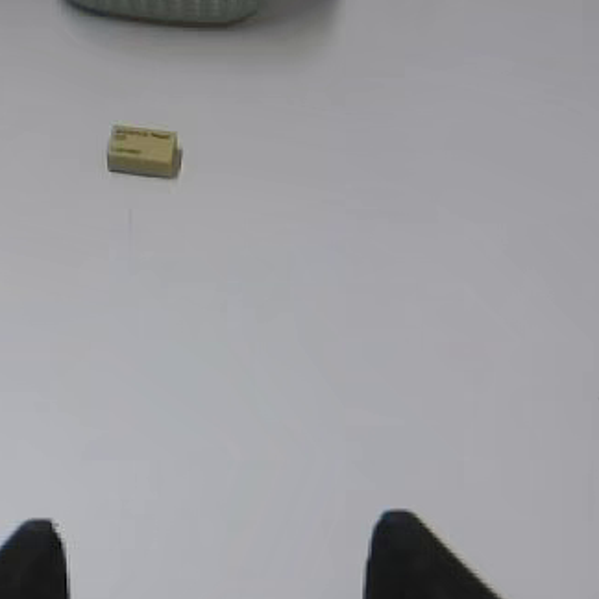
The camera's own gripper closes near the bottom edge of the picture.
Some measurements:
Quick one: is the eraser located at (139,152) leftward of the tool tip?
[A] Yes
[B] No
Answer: A
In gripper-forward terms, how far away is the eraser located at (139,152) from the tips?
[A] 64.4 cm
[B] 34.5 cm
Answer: B
